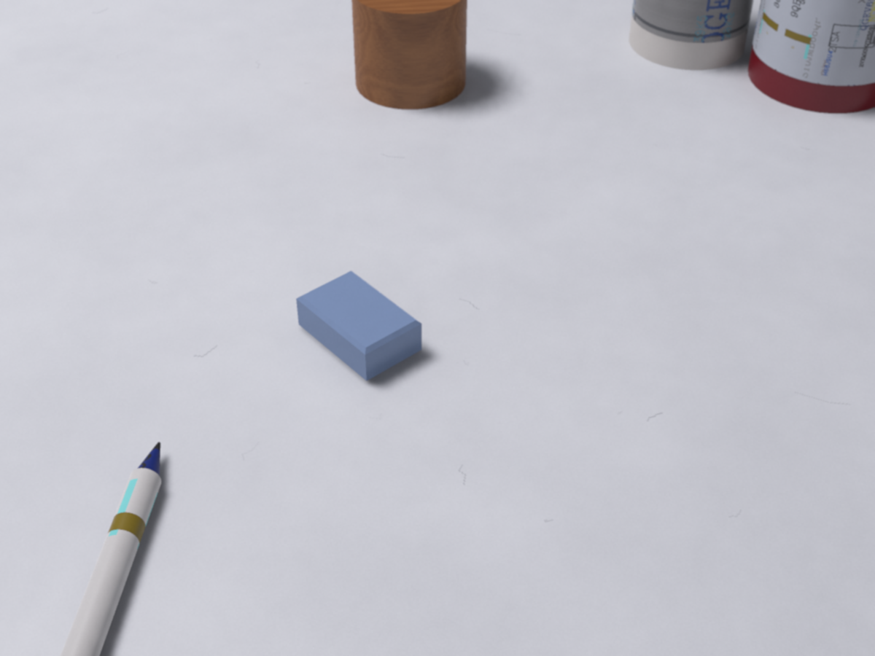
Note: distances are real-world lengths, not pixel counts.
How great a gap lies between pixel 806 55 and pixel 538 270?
0.607 feet

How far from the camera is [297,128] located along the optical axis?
55.0cm

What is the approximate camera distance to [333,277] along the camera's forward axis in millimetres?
465

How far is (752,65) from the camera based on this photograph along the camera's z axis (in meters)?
0.583

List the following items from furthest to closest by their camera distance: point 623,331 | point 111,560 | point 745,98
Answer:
point 745,98 > point 623,331 > point 111,560

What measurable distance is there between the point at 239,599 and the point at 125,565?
3.5 centimetres

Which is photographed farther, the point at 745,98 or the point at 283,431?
the point at 745,98

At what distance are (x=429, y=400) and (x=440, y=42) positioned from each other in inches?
8.12

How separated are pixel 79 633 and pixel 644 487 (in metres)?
0.178

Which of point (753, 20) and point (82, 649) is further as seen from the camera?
point (753, 20)

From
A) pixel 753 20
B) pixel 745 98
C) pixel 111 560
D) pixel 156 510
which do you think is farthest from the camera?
pixel 753 20

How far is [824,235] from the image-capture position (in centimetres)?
48.7

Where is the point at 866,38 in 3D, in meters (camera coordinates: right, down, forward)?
(0.195, -0.132, 0.537)

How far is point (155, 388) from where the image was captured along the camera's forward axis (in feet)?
1.364

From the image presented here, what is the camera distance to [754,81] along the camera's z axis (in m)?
0.582

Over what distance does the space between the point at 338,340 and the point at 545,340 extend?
77 mm

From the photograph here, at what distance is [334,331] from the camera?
419 millimetres

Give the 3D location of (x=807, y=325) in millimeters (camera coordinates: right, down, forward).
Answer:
(139, -1, 443)

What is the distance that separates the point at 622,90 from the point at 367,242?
17.3 centimetres

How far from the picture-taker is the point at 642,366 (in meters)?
0.425

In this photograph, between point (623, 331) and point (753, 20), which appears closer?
point (623, 331)

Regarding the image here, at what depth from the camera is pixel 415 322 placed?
0.421 metres

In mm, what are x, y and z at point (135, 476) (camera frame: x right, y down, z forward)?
(-95, 47, 371)
